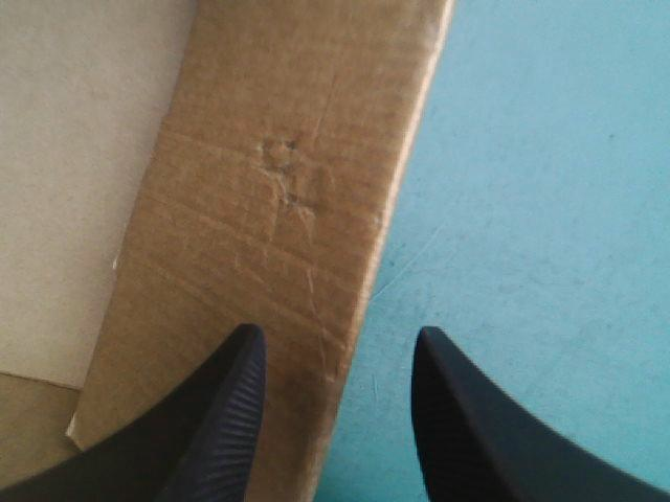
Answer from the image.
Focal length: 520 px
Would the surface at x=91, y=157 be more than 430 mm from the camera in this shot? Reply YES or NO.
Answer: NO
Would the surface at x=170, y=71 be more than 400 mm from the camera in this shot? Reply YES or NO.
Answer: NO
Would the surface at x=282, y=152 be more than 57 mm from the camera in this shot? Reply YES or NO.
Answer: YES
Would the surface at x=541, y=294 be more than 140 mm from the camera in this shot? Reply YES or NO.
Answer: YES
